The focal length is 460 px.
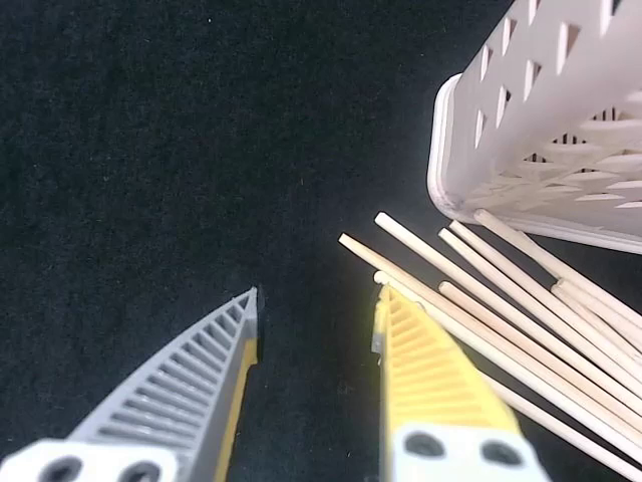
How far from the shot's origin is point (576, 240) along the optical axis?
199 millimetres

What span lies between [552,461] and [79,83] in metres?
0.25

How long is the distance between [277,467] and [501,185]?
134 mm

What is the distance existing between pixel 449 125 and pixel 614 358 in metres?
0.12

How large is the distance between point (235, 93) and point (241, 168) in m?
0.03

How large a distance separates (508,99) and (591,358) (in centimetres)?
11.3

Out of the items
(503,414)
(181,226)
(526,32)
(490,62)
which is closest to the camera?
(503,414)

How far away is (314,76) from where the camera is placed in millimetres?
208

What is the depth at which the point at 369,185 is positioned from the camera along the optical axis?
0.20 metres

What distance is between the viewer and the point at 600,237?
196 millimetres

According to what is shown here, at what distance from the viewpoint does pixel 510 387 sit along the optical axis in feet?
0.59

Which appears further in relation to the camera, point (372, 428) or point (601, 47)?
point (372, 428)

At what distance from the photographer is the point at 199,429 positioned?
0.270 feet

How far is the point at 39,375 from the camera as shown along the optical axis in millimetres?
175

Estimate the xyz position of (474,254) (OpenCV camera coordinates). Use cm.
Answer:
(7.1, 0.8, 19.4)

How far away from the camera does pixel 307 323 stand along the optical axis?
0.615ft

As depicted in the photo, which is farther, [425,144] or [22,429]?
[425,144]

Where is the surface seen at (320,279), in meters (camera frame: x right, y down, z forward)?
(0.005, 0.019, 0.191)

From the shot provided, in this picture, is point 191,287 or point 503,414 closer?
point 503,414

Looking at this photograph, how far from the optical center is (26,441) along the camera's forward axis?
0.557ft

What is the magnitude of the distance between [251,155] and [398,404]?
135 millimetres

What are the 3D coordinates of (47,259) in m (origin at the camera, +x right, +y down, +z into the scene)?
(-0.104, 0.010, 0.183)

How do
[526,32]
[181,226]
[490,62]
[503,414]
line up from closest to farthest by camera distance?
[503,414]
[526,32]
[490,62]
[181,226]
